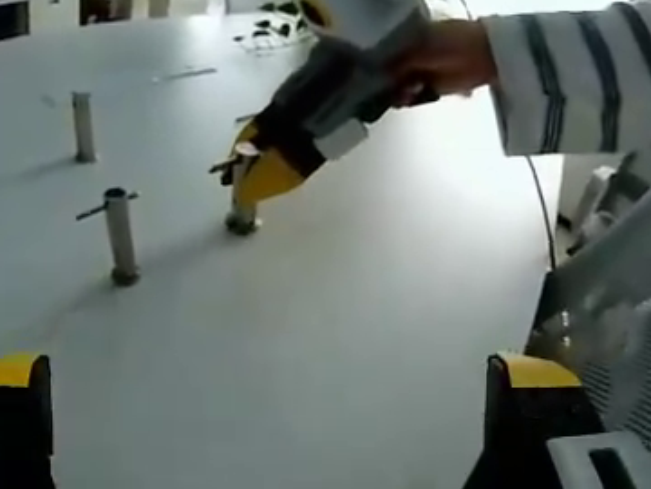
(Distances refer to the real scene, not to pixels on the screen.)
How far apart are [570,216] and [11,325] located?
262.0cm

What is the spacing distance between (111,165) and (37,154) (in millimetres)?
88

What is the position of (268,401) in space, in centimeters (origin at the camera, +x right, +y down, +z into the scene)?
(-2.7, 8.2, 18.6)

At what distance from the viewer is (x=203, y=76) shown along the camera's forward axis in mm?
544

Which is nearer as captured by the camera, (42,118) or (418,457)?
(418,457)

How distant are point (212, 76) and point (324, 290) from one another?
1.492 feet

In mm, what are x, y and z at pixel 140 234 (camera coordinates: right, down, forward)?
(-132, -5, 252)

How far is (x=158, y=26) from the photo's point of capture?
0.85 m

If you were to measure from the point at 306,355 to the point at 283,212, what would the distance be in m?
0.14

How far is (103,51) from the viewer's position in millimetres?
588

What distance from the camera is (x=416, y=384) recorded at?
214mm

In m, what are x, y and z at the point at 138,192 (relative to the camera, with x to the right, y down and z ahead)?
(-0.153, -0.040, 0.287)

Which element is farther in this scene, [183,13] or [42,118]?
[183,13]

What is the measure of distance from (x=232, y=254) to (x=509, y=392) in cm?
21.0

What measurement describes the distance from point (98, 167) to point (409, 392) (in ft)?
1.02

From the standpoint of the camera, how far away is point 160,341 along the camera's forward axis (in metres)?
0.19

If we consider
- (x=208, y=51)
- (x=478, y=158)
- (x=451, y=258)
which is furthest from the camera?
(x=208, y=51)

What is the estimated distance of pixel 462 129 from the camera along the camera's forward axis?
60.3 cm

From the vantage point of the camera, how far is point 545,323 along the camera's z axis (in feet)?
0.97

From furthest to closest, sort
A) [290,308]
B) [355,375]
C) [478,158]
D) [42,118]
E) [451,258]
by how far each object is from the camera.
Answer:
[478,158], [42,118], [451,258], [290,308], [355,375]

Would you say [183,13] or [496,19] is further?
[183,13]

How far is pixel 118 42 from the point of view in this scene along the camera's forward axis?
2.162 feet

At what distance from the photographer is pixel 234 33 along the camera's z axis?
2.868ft
